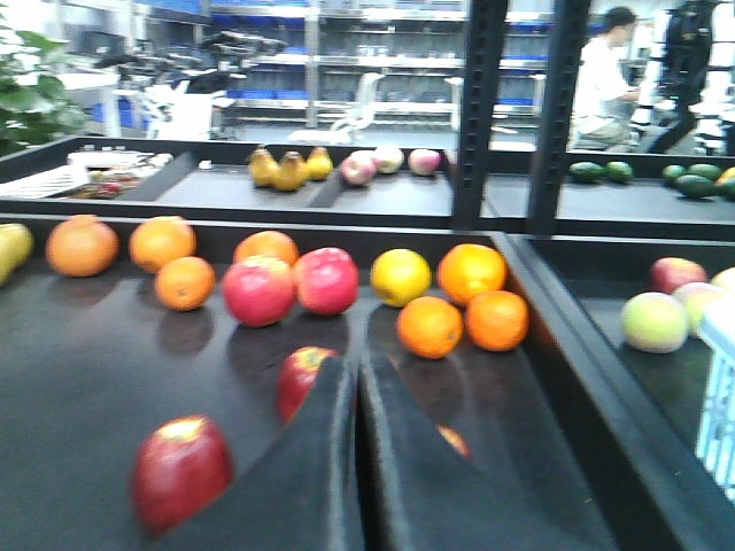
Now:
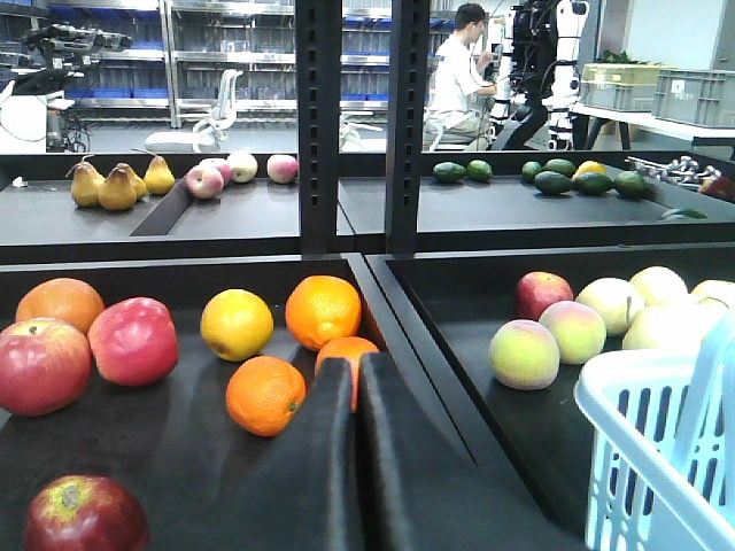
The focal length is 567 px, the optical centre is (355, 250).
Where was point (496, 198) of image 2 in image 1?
[634, 197]
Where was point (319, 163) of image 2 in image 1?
[476, 151]
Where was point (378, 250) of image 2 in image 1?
[519, 231]
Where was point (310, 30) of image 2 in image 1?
[480, 37]
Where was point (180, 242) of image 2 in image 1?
[348, 214]
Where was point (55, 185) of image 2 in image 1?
[234, 168]
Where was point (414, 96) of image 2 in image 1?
[566, 95]
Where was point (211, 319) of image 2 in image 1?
[381, 270]
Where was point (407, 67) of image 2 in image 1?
[562, 69]
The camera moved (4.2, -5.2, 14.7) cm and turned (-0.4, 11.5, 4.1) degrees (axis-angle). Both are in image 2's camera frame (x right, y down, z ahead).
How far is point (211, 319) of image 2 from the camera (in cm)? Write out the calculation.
In image 1: (381, 270)
Lens distortion: small
Without the rotation = (381, 270) rotated by (0.4, -11.5, -4.1) degrees = (268, 268)
Parallax in x = 268 − 211 = 57 px
Pixels from centre = 268 − 355 = -87 px
Depth = (focal length × move right − pixels from centre × move ahead) / parallax = (567 × 4.2 − (-87) × 14.7) / 57 = (2381.4 − (-1278.9)) / 57 = 3660.3 / 57 = 64.2 cm
